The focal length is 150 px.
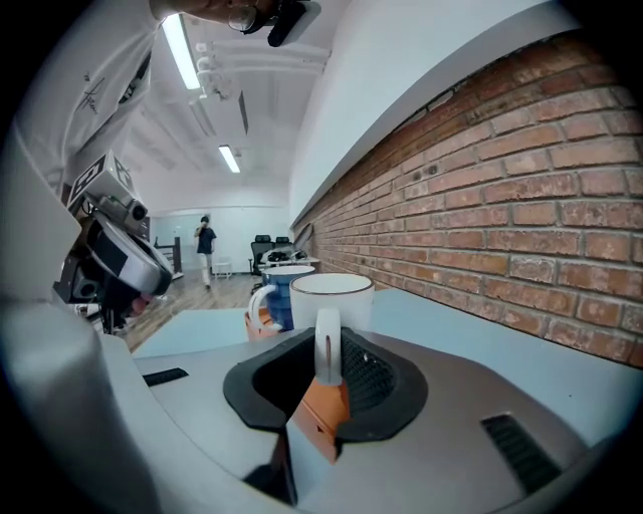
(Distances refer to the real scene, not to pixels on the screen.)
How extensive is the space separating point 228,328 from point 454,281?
615 millimetres

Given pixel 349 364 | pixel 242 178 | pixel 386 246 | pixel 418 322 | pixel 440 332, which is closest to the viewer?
pixel 349 364

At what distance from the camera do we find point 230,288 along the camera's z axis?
2.912m

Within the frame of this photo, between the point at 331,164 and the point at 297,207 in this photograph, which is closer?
the point at 331,164

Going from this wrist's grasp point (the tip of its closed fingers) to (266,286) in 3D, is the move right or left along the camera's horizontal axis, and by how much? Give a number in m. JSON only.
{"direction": "left", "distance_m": 0.067}

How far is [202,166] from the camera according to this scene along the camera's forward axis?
2.889m

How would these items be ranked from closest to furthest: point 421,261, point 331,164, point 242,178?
point 421,261
point 331,164
point 242,178

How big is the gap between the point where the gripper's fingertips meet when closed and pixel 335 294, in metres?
0.027

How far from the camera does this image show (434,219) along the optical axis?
42.1 centimetres

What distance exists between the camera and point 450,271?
1.227 feet

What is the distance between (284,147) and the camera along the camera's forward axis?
9.248 ft

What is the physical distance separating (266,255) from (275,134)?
2438 millimetres

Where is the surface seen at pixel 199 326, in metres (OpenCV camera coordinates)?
(-0.322, 0.180, 0.295)

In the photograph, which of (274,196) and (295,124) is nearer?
(295,124)

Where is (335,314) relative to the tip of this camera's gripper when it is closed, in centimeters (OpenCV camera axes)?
(1.2, -1.0, -0.1)

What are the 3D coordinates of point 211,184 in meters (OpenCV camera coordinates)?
(-3.262, -2.007, 3.445)

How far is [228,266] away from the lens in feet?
12.730

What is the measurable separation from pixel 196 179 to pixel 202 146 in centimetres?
162.5

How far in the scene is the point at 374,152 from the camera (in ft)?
2.227

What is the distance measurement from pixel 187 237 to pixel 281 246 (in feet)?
10.193

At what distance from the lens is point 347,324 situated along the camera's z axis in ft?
0.363

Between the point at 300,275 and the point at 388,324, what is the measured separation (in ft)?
0.898

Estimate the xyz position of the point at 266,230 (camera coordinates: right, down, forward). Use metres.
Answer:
(-1.715, -0.709, 4.102)

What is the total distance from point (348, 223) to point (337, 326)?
0.966 metres

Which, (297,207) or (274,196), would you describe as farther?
(274,196)

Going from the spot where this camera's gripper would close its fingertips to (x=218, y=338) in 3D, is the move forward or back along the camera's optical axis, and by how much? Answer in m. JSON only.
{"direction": "forward", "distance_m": 0.156}

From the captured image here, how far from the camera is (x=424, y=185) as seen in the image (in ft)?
1.453
